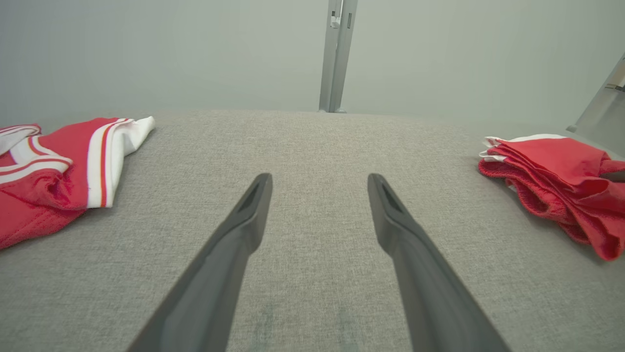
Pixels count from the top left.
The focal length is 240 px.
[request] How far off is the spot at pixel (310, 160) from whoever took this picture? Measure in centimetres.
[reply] 27.8 cm
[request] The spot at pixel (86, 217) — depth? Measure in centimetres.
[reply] 19.2 cm
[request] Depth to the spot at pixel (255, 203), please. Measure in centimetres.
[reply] 8.4 cm
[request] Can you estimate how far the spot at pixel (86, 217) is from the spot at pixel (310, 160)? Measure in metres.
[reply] 0.213 m
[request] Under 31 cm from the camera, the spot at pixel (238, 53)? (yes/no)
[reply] no
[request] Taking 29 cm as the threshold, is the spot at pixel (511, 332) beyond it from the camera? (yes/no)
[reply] no
